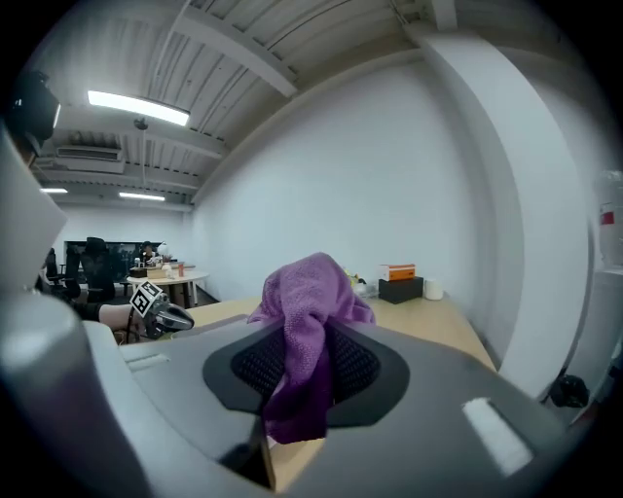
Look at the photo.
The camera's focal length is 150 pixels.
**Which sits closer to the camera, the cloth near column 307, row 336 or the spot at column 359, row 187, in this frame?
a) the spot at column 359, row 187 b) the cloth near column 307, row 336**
b

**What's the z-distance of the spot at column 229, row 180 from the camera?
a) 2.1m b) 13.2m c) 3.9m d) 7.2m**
a

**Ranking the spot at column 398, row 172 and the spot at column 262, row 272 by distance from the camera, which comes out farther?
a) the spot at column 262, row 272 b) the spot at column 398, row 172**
a

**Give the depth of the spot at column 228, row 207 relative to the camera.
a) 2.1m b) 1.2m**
a

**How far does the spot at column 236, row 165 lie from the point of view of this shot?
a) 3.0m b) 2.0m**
b

